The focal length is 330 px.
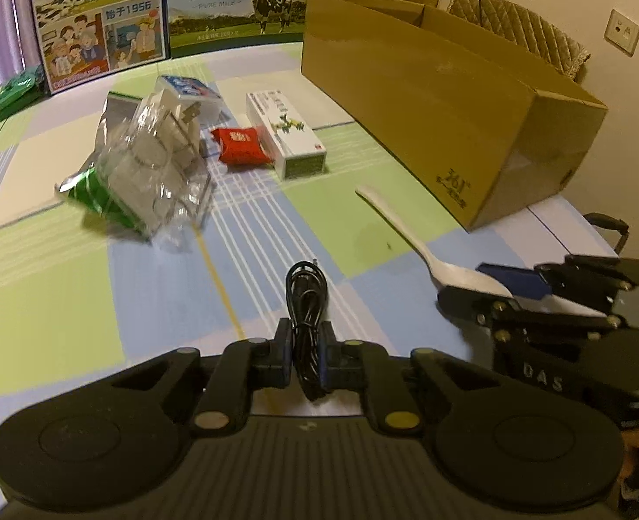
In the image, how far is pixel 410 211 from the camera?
25.8cm

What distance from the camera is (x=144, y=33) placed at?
1.224 feet

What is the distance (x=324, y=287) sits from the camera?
0.583ft

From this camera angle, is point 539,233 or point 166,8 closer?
point 539,233

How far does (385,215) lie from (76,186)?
0.234 meters

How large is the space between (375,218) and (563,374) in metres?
0.182

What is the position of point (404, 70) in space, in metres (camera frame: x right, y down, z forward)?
(0.075, -0.163, 0.242)

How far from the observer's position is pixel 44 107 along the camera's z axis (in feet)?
1.069

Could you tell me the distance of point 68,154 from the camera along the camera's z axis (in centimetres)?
26.2

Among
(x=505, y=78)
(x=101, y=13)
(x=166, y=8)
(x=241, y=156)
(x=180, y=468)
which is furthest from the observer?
(x=166, y=8)

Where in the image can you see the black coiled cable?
(307, 292)

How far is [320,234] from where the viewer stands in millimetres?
231

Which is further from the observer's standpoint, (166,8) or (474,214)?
(166,8)

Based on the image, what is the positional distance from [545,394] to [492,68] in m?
0.201

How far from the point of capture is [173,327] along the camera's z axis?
0.173m

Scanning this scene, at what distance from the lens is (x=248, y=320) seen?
0.183 meters

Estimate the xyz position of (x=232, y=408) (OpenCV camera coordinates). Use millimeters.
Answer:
(-19, 33, 65)

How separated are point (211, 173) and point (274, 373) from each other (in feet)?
0.697
